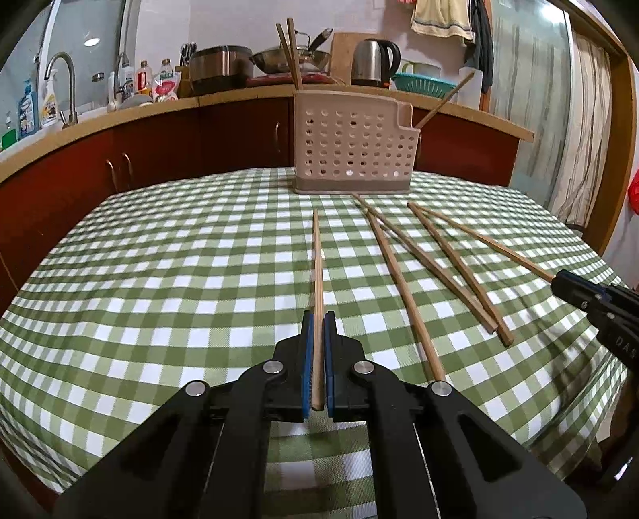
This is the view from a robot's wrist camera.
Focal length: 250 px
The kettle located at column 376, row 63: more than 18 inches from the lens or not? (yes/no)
Yes.
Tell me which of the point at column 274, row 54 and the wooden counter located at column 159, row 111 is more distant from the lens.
point at column 274, row 54
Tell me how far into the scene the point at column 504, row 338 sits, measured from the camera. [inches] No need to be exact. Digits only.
5
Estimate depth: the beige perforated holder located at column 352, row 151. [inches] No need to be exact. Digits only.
12
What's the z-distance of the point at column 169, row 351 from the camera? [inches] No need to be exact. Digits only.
5
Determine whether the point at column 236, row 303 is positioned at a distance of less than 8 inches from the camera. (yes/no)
Yes.
